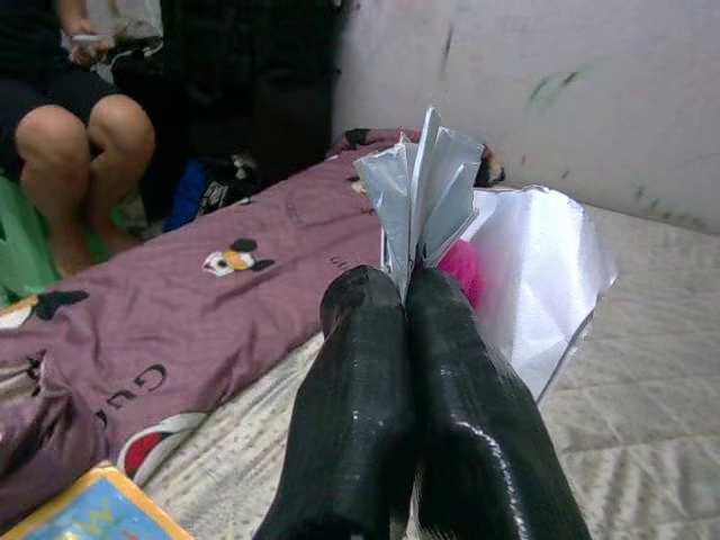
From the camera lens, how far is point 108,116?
3.320ft

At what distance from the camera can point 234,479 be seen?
515 mm

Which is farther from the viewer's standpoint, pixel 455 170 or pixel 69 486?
pixel 69 486

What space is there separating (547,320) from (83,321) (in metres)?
0.76

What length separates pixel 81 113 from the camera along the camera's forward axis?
1027mm

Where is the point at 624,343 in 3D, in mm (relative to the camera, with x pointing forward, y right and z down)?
(725, 421, 126)

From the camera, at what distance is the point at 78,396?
1.686ft

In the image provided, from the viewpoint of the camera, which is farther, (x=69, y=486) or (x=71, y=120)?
(x=71, y=120)

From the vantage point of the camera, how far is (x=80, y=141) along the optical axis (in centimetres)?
95.7

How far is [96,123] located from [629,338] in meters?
1.15

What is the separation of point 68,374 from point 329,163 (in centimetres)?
90.4

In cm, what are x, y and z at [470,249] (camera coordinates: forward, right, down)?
(12.6, 3.0, -0.4)

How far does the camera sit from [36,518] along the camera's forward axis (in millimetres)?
453

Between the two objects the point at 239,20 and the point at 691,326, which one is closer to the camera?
the point at 691,326

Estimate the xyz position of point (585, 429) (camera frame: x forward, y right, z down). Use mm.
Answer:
(581, 287, 210)

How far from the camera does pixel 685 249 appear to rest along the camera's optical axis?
98.9 centimetres

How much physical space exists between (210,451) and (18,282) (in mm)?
1007

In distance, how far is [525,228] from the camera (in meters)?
0.12

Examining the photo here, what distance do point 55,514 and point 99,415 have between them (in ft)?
0.38

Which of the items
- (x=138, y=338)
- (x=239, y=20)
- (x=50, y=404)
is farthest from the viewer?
(x=239, y=20)

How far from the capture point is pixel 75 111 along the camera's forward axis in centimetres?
103.2

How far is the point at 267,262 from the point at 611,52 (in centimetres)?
92.4

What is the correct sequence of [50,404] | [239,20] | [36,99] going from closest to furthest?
[50,404]
[36,99]
[239,20]
